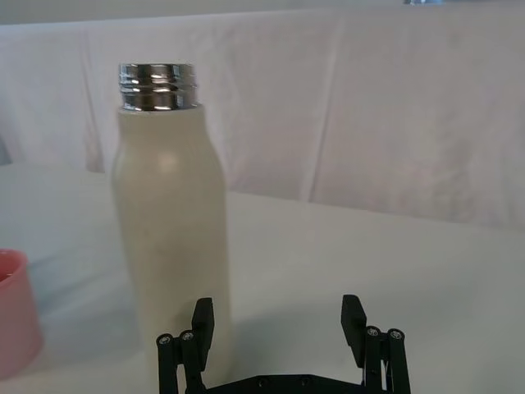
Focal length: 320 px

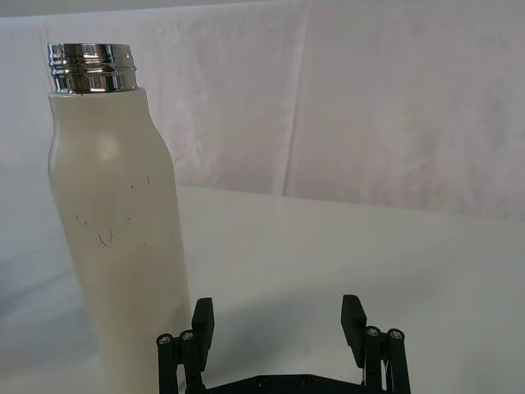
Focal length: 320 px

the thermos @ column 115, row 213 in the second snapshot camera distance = 7.1 inches
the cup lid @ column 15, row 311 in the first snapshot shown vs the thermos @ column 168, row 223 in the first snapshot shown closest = the thermos
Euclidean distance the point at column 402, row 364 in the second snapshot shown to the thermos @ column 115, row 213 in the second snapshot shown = 6.3 inches
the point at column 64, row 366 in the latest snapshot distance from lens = 9.8 inches
